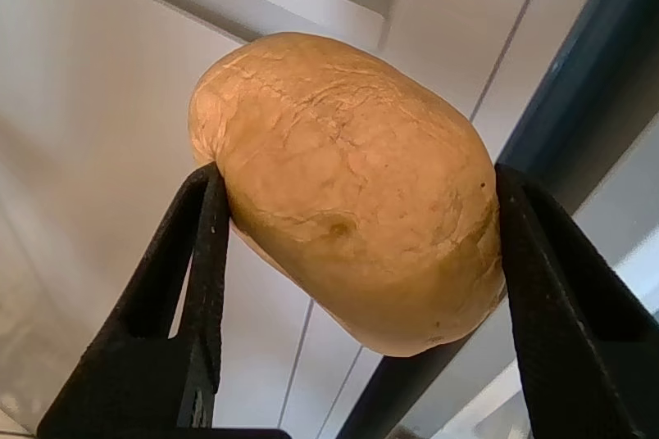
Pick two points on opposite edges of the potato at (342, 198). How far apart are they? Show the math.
Physical size ≈ 5.1 cm
Edges: (280, 271), (434, 93)
Apparent size = √((434 − 280)² + (271 − 93)²) = 235 px
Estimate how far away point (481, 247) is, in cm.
10.6
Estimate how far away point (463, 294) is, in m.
0.108
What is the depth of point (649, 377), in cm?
6.8
